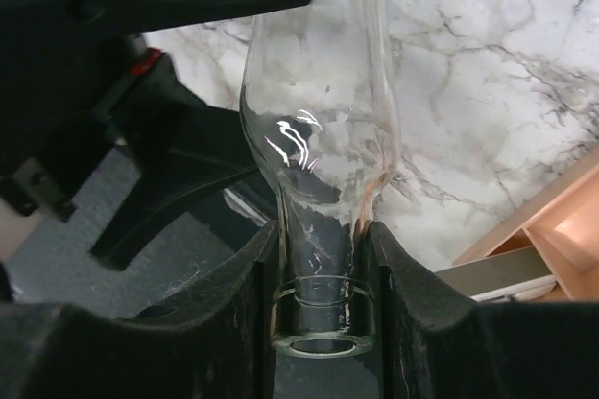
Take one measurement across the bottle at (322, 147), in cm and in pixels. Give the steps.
True size ≈ 5.0 cm
Endpoints: (255, 155), (399, 139)
Size in pixels = √((399 - 255)² + (155 - 139)²) = 145 px
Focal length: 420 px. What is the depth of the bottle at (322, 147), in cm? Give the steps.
Distance from the camera = focal length · true size / size in pixels = 420 · 5.0 / 145 = 14.5 cm
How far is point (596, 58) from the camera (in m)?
0.289
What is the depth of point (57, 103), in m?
0.148
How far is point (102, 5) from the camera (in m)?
0.124
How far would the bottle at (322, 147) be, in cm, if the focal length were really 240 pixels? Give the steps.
Distance from the camera = focal length · true size / size in pixels = 240 · 5.0 / 145 = 8.3 cm
